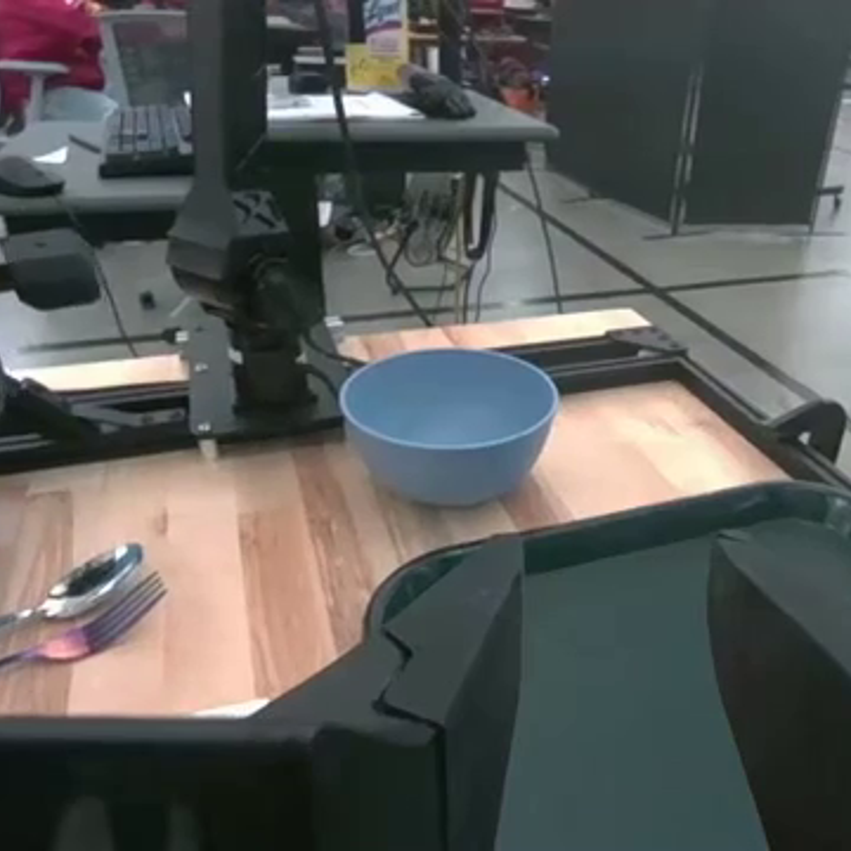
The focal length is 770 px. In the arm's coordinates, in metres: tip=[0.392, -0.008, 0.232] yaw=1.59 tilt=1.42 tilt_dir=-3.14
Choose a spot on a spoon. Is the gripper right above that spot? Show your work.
Spoon: pixel (83, 589)
Where the gripper would land: below the picture
Error right in the picture ≈ -0.249 m
Error up in the picture ≈ 0.243 m
Picture right, in the arm's axes = (cos(yaw), sin(yaw)) = (cos(1.59), sin(1.59)) = (-0.019, 1.000)
Picture up, in the arm's axes = (-sin(yaw), cos(yaw)) = (-1.000, -0.019)
Move = error right × picture right + error up × picture up = -0.249 × (-0.019, 1.000) + 0.243 × (-1.000, -0.019) = (-0.238, -0.254) m
New position = tip + move = (0.392, -0.008) + (-0.238, -0.254) = (0.154, -0.262) m
Distance to move = √((-0.238)² + (-0.254)²) = 0.348 m
Lined up (within 0.02 m)? 0.348 ≥ 0.02, so no
